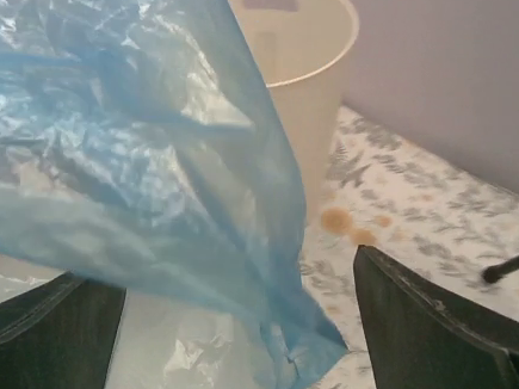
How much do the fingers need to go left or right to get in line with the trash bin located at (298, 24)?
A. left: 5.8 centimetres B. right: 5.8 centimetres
B.
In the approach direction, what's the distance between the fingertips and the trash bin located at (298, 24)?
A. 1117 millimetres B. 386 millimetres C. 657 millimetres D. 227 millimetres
B.
